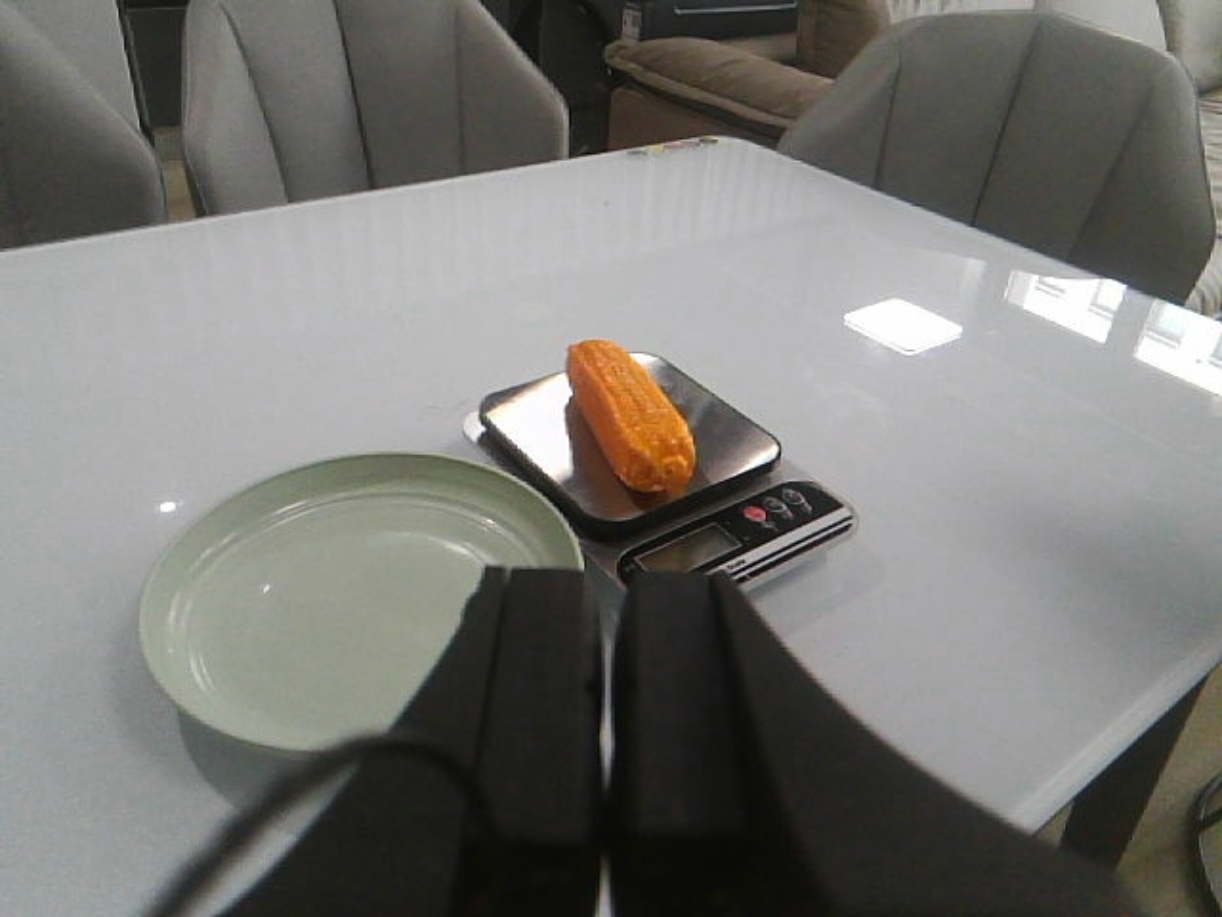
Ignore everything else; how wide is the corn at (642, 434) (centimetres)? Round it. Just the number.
4
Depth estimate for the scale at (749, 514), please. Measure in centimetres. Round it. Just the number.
50
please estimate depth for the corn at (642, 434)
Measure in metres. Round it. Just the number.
0.47
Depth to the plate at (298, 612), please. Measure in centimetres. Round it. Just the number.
44
